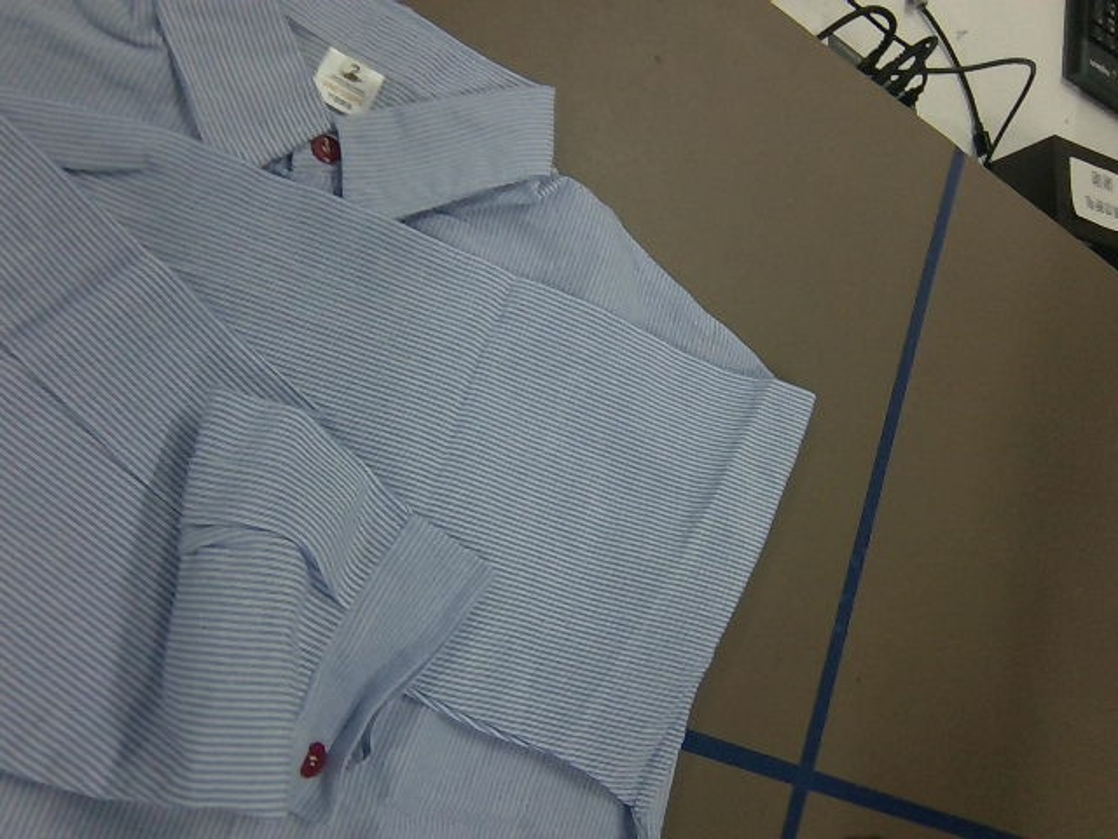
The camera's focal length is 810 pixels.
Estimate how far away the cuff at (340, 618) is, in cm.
31.5
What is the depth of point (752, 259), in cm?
44.0
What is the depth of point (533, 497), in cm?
36.5
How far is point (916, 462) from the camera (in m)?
0.477
